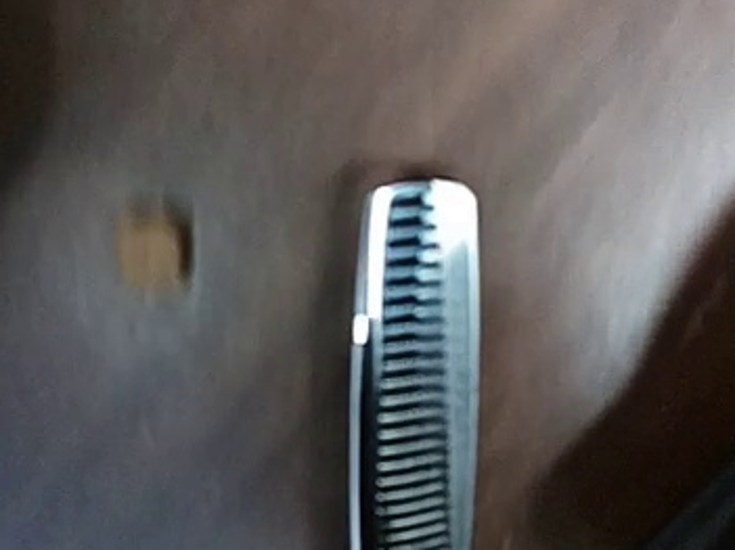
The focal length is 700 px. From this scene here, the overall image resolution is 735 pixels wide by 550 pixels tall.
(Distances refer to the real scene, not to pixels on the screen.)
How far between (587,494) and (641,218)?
0.109 feet

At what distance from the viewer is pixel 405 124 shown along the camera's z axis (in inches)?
2.64

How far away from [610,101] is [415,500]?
48 mm

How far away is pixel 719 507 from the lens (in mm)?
60

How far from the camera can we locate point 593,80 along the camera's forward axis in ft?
0.211

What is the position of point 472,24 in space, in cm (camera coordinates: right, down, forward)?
(1.0, -2.4, 6.4)

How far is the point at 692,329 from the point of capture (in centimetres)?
7.1

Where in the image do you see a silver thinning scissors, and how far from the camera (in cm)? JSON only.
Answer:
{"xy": [419, 427], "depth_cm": 7.4}

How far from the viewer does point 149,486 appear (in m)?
0.081

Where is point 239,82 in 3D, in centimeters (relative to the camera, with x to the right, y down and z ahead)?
(-1.2, -1.9, 6.7)

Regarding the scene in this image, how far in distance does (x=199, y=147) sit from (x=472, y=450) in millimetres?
43

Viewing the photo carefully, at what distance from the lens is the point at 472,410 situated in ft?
0.242

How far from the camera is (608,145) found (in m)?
0.066

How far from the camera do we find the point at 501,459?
3.03 inches
